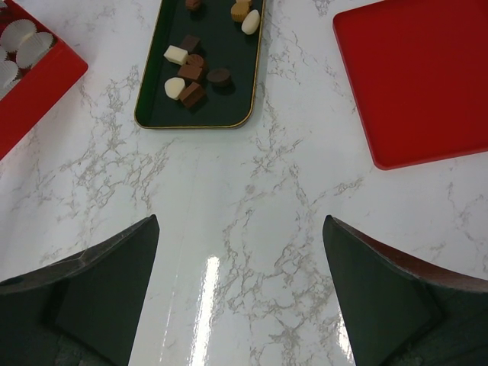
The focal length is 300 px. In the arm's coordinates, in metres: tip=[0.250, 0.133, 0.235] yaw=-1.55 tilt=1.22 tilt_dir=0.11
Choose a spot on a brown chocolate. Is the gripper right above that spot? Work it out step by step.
Brown chocolate: pixel (194, 93)
Where the gripper would land: (285, 262)
Offset right in the image ≈ -0.116 m
Offset up in the image ≈ 0.239 m
Image right, in the arm's axes = (cos(yaw), sin(yaw)) = (cos(-1.55), sin(-1.55)) = (0.021, -1.000)
Image up, in the arm's axes = (-sin(yaw), cos(yaw)) = (1.000, 0.021)
Move = offset right * image right + offset up * image up = -0.116 * (0.021, -1.000) + 0.239 * (1.000, 0.021) = (0.237, 0.121) m
New position = tip + move = (0.250, 0.133) + (0.237, 0.121) = (0.487, 0.254) m
Distance to move = sqrt(0.237^2 + 0.121^2) = 0.266 m
Lined up (within 0.02 m)? 0.266 >= 0.02, so no
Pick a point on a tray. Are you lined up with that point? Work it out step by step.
Tray: pixel (227, 49)
Where the gripper would land: (285, 262)
Offset right in the image ≈ -0.071 m
Offset up in the image ≈ 0.327 m
Image right, in the arm's axes = (cos(yaw), sin(yaw)) = (cos(-1.55), sin(-1.55)) = (0.021, -1.000)
Image up, in the arm's axes = (-sin(yaw), cos(yaw)) = (1.000, 0.021)
Move = offset right * image right + offset up * image up = -0.071 * (0.021, -1.000) + 0.327 * (1.000, 0.021) = (0.326, 0.078) m
New position = tip + move = (0.250, 0.133) + (0.326, 0.078) = (0.576, 0.211) m
Distance to move = sqrt(0.326^2 + 0.078^2) = 0.335 m
Lined up (within 0.02 m)? 0.335 >= 0.02, so no
